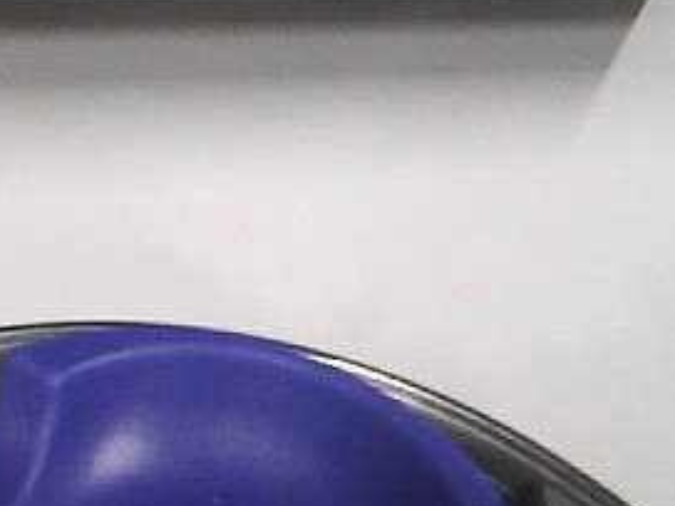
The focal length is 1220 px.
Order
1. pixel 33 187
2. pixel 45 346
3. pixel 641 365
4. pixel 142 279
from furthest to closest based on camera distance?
pixel 641 365 → pixel 142 279 → pixel 33 187 → pixel 45 346

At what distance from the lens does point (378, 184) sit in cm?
46.4

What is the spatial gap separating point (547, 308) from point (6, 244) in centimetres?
23.2

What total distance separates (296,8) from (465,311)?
14.9cm

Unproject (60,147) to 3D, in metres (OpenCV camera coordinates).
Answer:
(-0.093, -0.036, 0.404)

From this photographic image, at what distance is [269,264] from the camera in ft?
1.49

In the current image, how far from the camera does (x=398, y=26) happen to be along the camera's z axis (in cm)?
44.4

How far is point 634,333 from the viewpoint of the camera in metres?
0.55

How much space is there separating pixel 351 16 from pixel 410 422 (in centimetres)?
33.3

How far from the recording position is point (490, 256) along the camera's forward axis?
1.642ft

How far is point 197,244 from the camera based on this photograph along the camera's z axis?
0.44m

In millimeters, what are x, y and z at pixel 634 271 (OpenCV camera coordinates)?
(123, 8, 538)

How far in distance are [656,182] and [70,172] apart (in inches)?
9.73

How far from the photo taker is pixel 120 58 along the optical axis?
40.2 centimetres

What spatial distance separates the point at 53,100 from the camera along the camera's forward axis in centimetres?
39.7

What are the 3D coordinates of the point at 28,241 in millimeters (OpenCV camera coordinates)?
(-105, -4, 409)

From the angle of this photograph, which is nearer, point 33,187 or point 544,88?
point 33,187

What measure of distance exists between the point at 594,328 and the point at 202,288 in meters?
0.18

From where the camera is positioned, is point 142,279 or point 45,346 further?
point 142,279

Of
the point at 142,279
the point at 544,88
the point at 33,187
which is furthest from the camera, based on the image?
the point at 544,88

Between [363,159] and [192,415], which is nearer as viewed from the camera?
[192,415]

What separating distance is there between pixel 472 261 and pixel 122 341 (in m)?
0.39

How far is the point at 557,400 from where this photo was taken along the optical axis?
549 millimetres
